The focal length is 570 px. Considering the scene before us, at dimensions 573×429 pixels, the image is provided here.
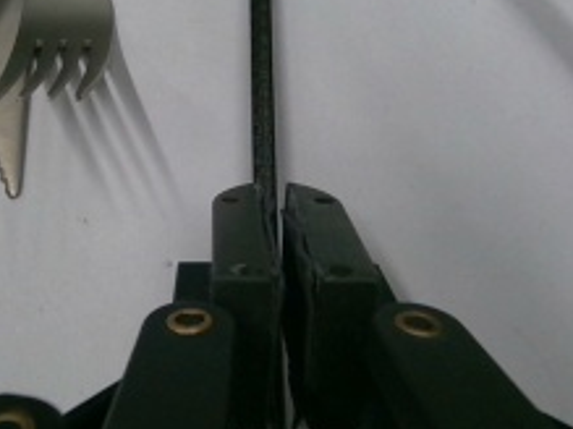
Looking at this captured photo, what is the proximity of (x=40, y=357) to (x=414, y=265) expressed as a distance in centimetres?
7.7

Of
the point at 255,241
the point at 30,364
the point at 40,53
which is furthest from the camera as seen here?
the point at 40,53

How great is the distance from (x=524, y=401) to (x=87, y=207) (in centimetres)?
9.4

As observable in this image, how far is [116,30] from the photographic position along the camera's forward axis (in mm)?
141

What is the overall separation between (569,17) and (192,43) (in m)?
0.091

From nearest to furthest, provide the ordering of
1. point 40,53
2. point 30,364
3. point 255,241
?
point 255,241, point 30,364, point 40,53

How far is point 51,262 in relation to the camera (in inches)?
4.60

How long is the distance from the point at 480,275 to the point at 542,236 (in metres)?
0.016

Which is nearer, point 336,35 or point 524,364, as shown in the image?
point 524,364

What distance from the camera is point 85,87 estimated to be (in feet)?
0.432

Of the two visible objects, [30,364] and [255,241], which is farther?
[30,364]

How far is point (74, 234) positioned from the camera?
4.71 inches

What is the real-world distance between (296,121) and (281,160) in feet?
0.036

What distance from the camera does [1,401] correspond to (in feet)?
0.184

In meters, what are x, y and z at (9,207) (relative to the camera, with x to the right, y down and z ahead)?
(-0.062, -0.001, 0.121)

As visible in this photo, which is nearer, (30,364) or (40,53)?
(30,364)

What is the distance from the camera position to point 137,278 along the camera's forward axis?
11.6cm

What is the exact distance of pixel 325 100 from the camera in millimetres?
134

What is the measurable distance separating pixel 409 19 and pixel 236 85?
4.6 centimetres

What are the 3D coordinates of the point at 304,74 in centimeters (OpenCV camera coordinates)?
(0.4, -3.4, 13.6)

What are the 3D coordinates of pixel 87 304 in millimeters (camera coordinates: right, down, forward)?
(-41, 19, 114)

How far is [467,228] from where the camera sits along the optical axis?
0.122 meters

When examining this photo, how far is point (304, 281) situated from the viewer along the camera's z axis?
0.080m
